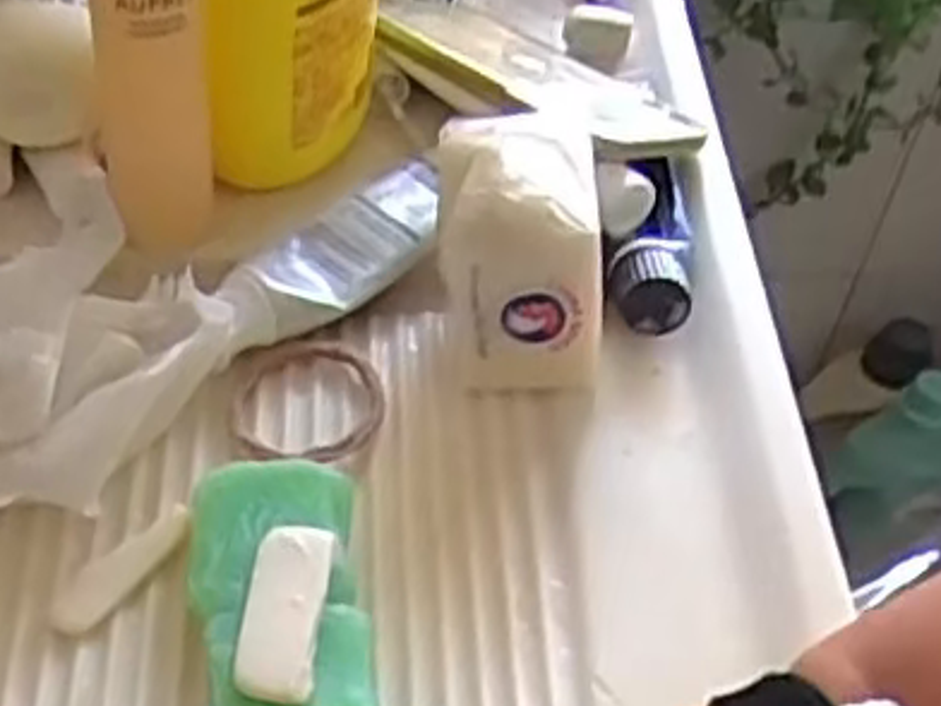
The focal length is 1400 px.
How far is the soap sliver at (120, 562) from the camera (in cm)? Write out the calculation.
Opposite edges: (54, 630), (185, 505)
Real span: about 6.0 cm
Span in pixels = sqrt((185 - 54)^2 + (630 - 505)^2) = 181 px
Distance = focal length * real span / span in pixels = 1400 * 6.0 / 181 = 46.4 cm
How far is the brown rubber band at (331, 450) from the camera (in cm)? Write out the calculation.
Opposite edges: (229, 403), (386, 403)
Real span: about 5.7 cm
Span in pixels = 386 - 229 = 157 px
Distance = focal length * real span / span in pixels = 1400 * 5.7 / 157 = 50.8 cm
